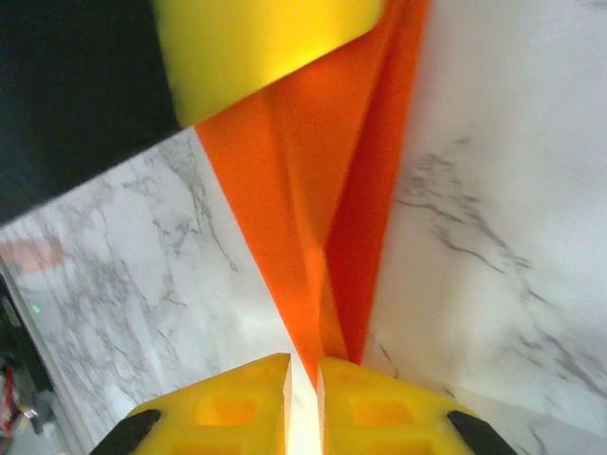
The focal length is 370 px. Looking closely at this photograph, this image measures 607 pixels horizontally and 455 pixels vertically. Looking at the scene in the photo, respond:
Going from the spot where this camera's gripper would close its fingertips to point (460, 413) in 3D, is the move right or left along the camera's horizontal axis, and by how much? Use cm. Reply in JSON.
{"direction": "right", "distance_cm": 2.6}

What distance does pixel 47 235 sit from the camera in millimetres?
248

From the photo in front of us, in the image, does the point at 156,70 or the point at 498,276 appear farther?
the point at 498,276

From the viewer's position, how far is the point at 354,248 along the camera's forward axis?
0.082m

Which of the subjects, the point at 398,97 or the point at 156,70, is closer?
the point at 156,70

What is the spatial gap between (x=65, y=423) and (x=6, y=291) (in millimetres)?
161

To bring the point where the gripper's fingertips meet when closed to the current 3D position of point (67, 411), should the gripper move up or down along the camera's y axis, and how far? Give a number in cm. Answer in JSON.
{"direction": "down", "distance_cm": 10.5}

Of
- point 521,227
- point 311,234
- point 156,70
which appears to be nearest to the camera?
point 156,70

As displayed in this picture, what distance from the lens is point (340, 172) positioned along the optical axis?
7.9 cm

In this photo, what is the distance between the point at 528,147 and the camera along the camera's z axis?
6.1cm

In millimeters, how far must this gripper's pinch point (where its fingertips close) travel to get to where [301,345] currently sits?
7

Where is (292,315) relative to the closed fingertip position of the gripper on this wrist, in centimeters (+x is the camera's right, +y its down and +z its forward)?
(-0.3, -1.4, 0.4)

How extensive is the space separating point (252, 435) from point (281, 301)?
1.71 inches

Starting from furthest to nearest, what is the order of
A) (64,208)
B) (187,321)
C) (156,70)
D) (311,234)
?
1. (64,208)
2. (187,321)
3. (311,234)
4. (156,70)

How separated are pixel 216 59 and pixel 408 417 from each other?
0.066 m

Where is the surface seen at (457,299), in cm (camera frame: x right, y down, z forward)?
(3.0, 1.3, 7.2)

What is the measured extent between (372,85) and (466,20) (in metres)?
0.019

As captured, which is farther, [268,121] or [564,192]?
[268,121]

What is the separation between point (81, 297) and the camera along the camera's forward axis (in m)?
0.222

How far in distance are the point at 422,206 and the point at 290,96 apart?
0.123ft

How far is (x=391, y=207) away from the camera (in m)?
0.079

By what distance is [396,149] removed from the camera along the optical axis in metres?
0.073

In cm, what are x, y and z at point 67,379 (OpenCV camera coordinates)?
(-17.3, 11.0, 27.2)

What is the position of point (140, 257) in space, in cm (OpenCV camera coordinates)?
(-7.0, 1.2, 16.1)

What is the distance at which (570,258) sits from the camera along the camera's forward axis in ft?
0.194

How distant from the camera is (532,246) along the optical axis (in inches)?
2.46
